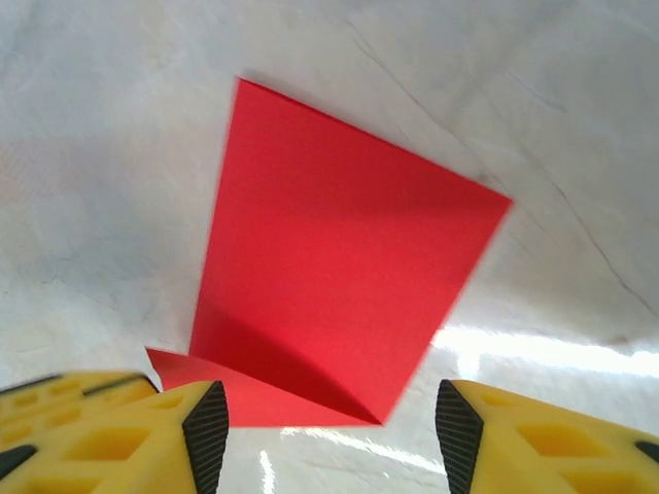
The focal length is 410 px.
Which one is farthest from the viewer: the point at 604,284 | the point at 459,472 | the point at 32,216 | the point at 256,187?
the point at 32,216

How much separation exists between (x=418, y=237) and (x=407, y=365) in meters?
0.05

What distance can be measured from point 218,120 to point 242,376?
0.11 m

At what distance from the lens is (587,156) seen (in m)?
0.10

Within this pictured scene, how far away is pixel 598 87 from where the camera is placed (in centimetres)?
9.0

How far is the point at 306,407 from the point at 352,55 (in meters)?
0.14

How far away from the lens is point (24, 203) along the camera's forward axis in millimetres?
251

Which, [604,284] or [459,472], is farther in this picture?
[604,284]

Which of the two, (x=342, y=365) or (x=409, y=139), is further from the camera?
(x=342, y=365)

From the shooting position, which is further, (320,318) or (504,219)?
(320,318)

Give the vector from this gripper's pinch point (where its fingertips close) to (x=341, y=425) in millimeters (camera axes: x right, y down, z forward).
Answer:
(5, 37, 71)

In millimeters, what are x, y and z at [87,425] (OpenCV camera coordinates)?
(-41, 31, 69)

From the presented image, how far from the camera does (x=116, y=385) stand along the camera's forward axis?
0.15 meters

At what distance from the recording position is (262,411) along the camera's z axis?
185 millimetres

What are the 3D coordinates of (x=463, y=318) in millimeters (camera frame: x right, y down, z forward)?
(43, 21, 123)

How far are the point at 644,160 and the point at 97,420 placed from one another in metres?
0.12

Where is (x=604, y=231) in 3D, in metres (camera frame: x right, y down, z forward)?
(0.068, -0.004, 0.097)

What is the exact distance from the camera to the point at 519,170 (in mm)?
103

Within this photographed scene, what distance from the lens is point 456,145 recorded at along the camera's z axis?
109 millimetres

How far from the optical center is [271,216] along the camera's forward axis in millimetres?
151

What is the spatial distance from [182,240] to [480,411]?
5.76 inches

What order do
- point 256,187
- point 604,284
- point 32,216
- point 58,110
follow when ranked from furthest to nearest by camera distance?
point 32,216
point 58,110
point 256,187
point 604,284

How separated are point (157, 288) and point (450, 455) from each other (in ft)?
0.54

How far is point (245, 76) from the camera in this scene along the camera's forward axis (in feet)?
0.45

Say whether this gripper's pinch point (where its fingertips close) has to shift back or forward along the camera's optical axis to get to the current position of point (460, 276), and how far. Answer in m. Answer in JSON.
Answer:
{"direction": "forward", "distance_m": 0.027}

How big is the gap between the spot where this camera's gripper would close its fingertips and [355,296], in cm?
5.3

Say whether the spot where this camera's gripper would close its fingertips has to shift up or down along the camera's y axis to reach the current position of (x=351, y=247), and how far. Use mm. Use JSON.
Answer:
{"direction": "up", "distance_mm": 35}
